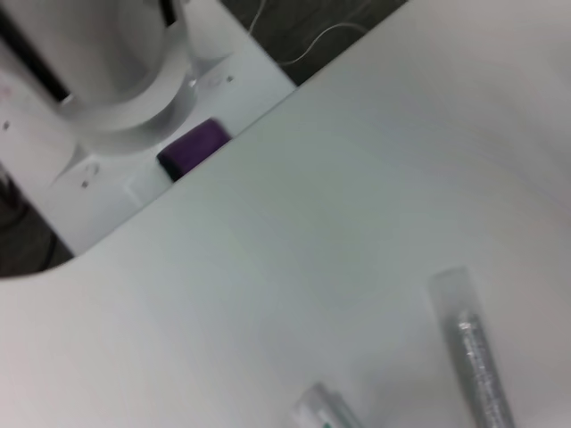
Prompt: Looking at this photo, would you say the spot at x=343, y=357 is nearer to the camera than the spot at x=244, y=20? Reply YES or NO.
Response: YES

Prompt: Which of the spot at x=508, y=179 or the spot at x=35, y=161 is the shorter distance from the camera?
Response: The spot at x=508, y=179

Prompt: Say which is more distant from the camera: the spot at x=60, y=107 or the spot at x=194, y=214.
Response: The spot at x=60, y=107

Prompt: Tell me how far into the scene the spot at x=124, y=144 sits, measured from the camera. [cm]
Response: 75cm

